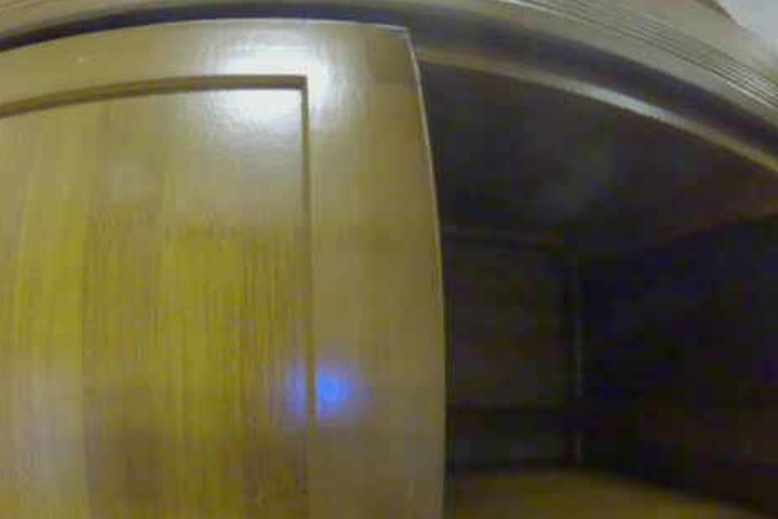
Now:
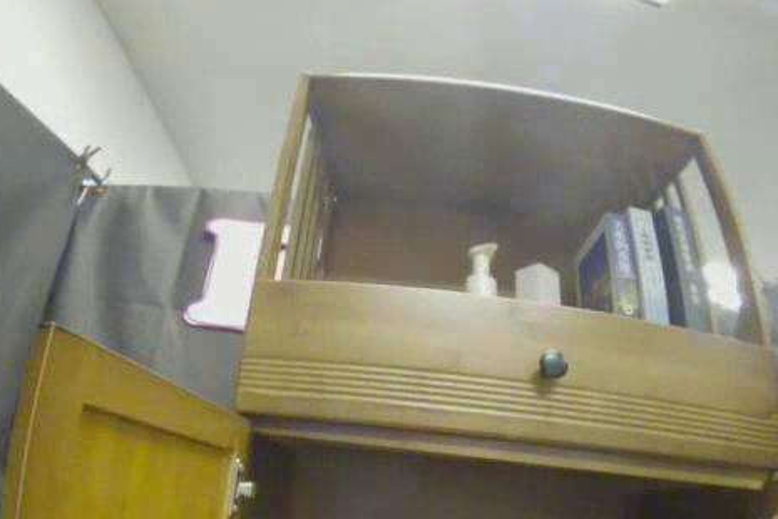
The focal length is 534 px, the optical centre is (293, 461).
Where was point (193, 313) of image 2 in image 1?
hidden
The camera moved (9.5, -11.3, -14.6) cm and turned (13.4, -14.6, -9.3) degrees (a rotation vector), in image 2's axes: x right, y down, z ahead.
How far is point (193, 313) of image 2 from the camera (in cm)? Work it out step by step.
In image 1: hidden, so can't triangulate
Depth ≈ 121.5 cm
